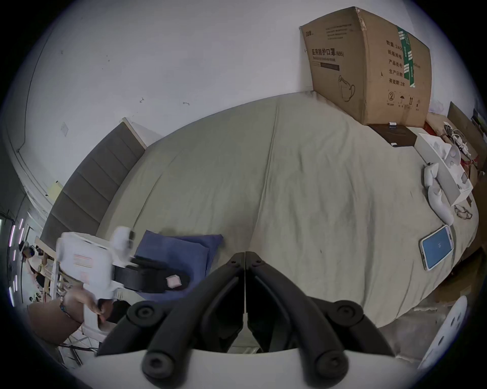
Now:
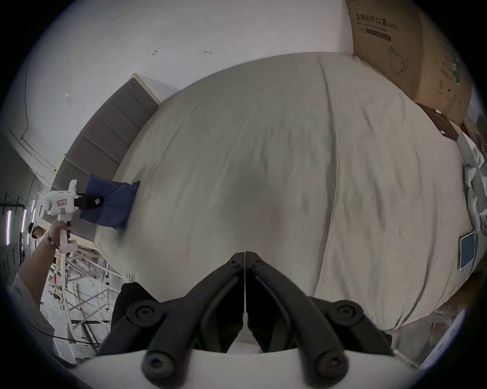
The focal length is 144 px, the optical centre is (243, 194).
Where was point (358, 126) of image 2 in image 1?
[290, 168]
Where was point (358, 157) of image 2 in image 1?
[282, 196]
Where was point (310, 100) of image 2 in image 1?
[255, 151]
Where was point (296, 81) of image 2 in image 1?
[250, 133]
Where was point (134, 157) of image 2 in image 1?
[123, 198]
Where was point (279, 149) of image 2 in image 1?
[223, 197]
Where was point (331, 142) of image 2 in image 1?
[262, 187]
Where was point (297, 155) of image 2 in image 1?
[234, 201]
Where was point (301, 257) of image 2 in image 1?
hidden
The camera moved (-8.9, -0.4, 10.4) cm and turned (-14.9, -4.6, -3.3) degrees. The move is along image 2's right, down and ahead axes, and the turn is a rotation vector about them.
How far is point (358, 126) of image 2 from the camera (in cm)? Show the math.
In image 1: (290, 168)
Lens distortion: too large to triangulate
Depth ~ 22.1 cm
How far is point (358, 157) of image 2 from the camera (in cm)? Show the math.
In image 1: (282, 196)
Lens distortion: too large to triangulate
Depth ~ 20.0 cm
